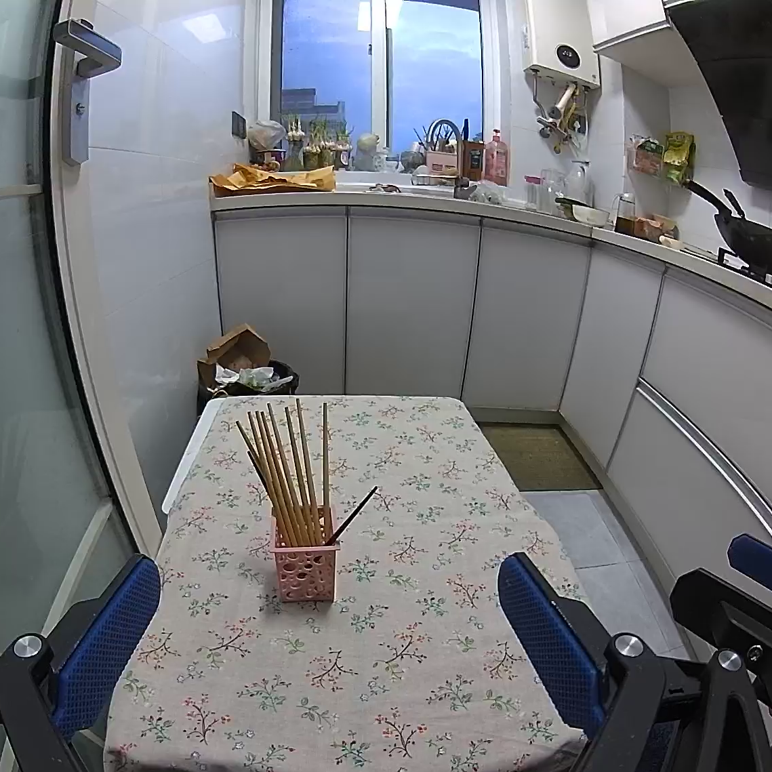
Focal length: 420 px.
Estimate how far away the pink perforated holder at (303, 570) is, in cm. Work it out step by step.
Real size ~ 7.0 cm
Edge pixels: (274, 559), (335, 559)
Apparent size = 335 - 274 = 61 px
Depth = focal length * real size / apparent size = 420 * 7.0 / 61 = 48.2 cm
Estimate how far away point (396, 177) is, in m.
1.455
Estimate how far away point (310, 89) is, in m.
1.347
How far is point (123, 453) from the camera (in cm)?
47.9
